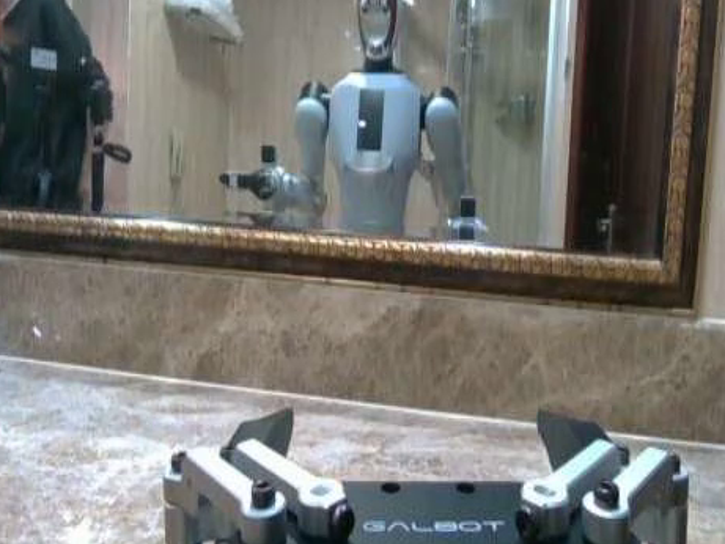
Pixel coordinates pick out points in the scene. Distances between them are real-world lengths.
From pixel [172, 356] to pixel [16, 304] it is 26.7cm.
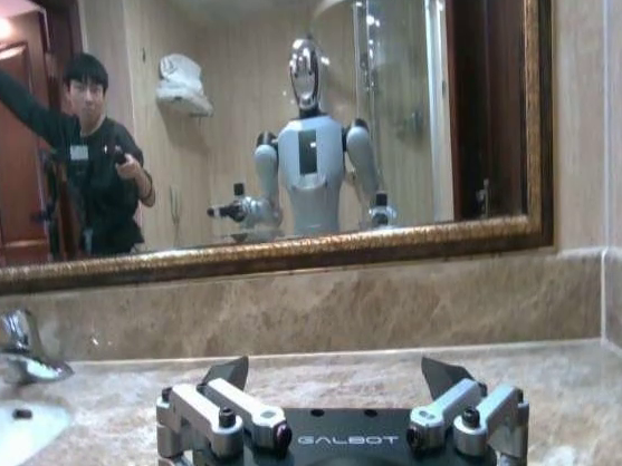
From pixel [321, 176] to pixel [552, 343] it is 98.7cm.
